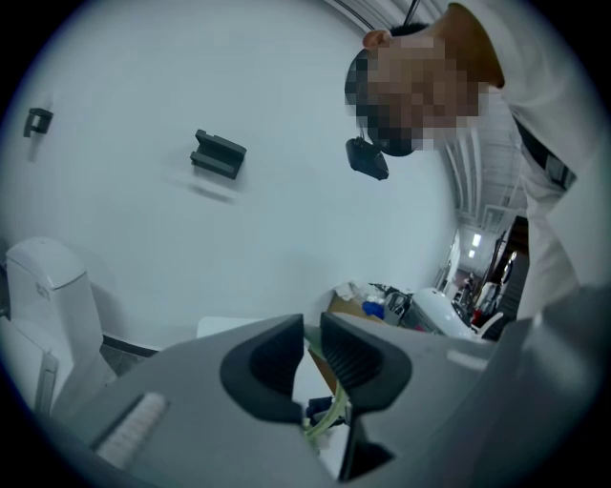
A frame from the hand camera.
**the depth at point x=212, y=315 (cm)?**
56.3

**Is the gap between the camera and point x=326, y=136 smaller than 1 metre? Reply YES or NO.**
YES

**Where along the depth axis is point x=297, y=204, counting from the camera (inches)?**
24.4

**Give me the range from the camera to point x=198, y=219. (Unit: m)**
0.451

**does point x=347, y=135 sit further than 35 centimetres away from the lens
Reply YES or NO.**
YES

